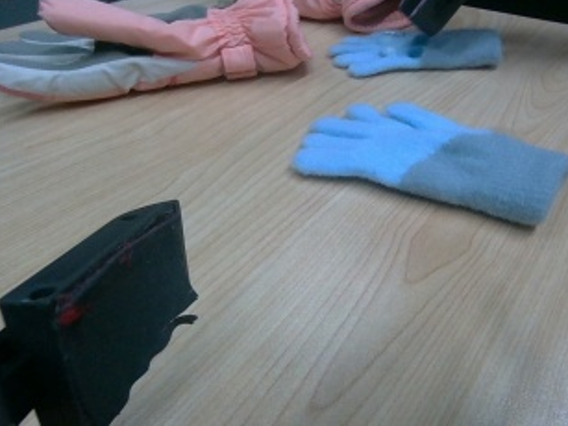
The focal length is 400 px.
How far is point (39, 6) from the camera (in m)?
0.24
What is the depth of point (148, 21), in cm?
25.4
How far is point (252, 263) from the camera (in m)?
0.16
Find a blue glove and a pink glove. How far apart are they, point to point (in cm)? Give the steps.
Blue glove: pixel (385, 50), depth ≈ 31.8 cm
Pink glove: pixel (363, 2), depth ≈ 34.8 cm
Gap across the image ≈ 5.6 cm
Depth gap = 34.8 − 31.8 = 3.0 cm
Straight-line distance = √(gap across the image² + depth gap²) = √(5.6² + 3.0²) = 6.4 cm
